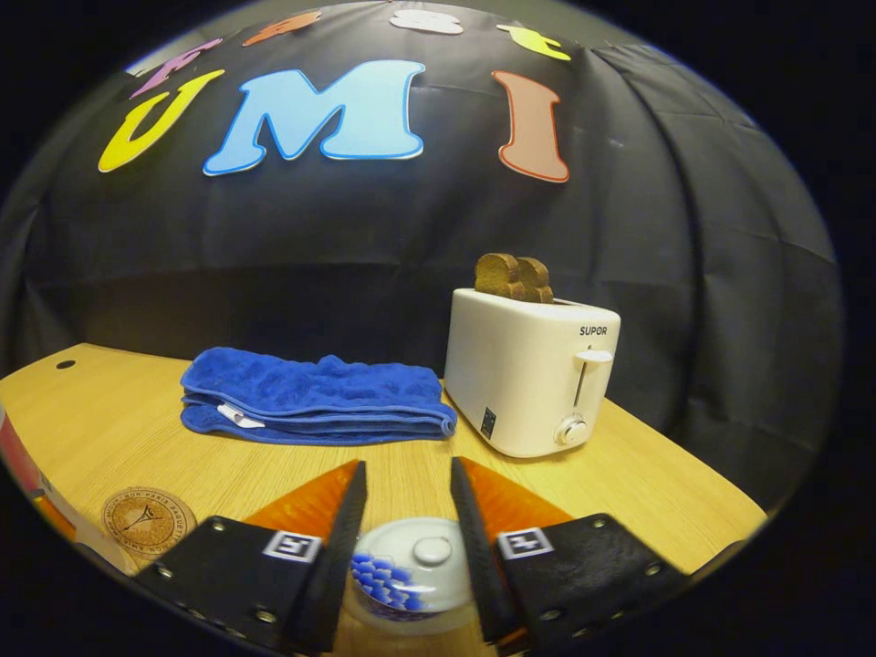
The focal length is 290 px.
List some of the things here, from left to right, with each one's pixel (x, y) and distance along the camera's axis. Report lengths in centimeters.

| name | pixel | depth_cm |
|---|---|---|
| blue towel | [241, 393] | 27.9 |
| white toaster | [531, 379] | 22.1 |

